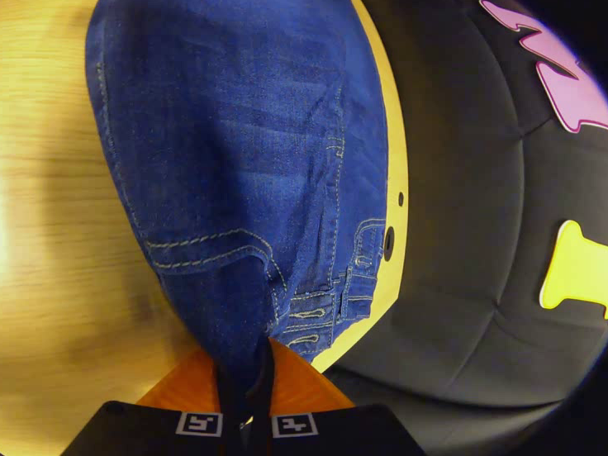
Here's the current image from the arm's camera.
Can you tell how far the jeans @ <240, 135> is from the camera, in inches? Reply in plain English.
The camera sees the jeans @ <240, 135> at a depth of 4.1 inches.
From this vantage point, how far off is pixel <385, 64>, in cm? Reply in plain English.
Pixel <385, 64> is at a depth of 41.2 centimeters.
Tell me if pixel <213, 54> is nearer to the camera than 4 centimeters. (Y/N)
N
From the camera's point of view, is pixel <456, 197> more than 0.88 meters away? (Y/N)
N
